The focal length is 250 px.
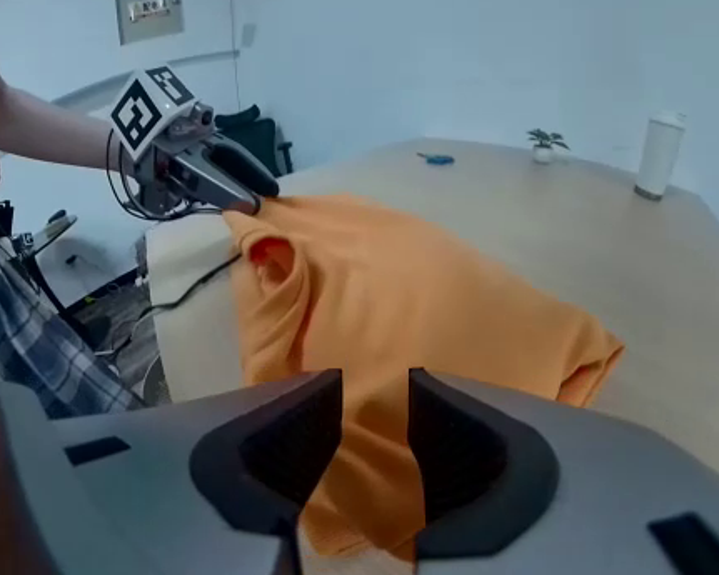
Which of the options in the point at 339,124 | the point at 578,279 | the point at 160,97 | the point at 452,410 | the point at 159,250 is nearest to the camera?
the point at 452,410

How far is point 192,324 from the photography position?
238 mm

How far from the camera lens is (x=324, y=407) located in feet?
0.327

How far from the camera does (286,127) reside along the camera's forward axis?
155.9 cm

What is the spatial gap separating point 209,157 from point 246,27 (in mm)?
2029

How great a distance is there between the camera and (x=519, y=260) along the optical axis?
0.252 meters

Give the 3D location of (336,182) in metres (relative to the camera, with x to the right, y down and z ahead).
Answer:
(-0.054, -0.232, 0.528)

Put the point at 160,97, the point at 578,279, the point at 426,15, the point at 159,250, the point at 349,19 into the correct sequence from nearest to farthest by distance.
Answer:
the point at 160,97
the point at 578,279
the point at 159,250
the point at 426,15
the point at 349,19

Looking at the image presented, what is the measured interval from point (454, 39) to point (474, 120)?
301mm

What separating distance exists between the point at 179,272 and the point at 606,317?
0.494 meters

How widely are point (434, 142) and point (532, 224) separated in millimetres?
646

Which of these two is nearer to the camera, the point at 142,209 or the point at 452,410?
the point at 452,410

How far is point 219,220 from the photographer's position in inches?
16.83

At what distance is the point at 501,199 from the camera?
0.377 metres

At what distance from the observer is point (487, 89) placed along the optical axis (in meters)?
0.612

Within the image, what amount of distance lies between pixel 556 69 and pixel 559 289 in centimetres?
74.7

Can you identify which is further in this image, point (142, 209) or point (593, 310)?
point (142, 209)

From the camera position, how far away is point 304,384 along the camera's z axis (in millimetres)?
100

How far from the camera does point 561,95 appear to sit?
0.472 m

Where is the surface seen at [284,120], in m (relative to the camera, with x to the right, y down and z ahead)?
(-0.557, -1.172, 1.534)

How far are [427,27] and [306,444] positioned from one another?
112.8 cm

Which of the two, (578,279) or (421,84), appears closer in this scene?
(578,279)

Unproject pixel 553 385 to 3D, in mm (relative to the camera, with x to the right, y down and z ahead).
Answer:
(113, 63, 126)
